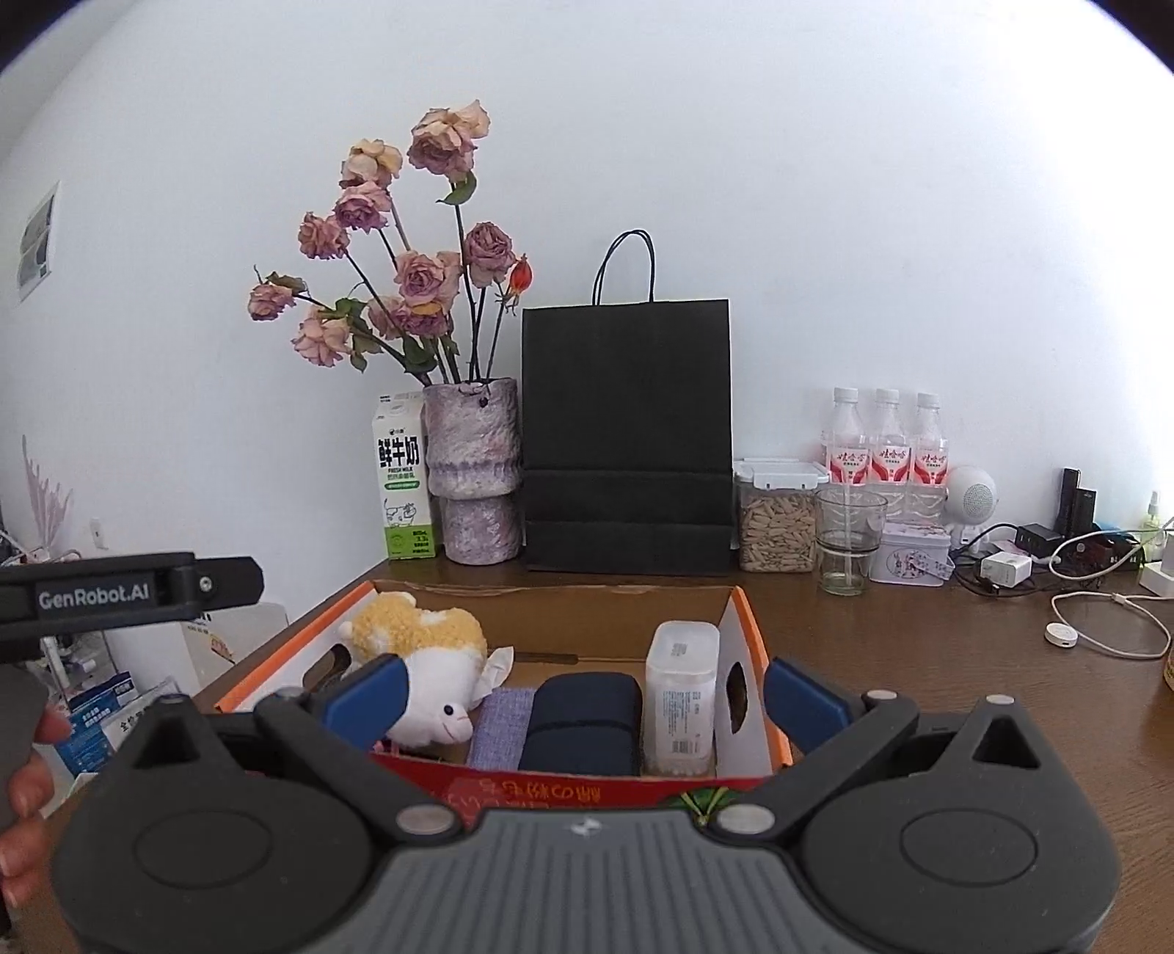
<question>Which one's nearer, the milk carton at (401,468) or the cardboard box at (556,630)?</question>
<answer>cardboard box</answer>
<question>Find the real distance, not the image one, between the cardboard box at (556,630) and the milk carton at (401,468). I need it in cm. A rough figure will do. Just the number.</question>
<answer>38</answer>
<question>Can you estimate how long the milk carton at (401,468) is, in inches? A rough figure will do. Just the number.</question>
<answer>9</answer>
